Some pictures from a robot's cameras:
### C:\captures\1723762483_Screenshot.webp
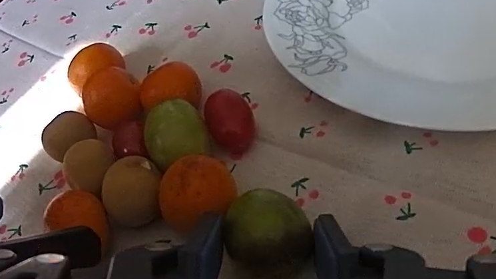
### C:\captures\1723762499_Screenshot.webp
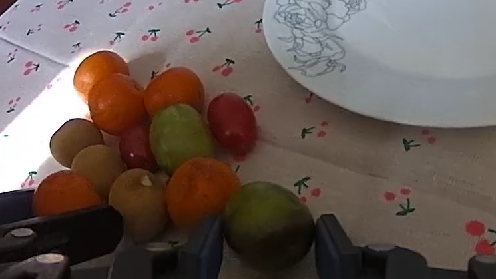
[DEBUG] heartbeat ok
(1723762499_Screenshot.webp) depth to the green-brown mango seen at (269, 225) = 15.2cm
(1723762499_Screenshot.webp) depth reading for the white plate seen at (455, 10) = 24.0cm
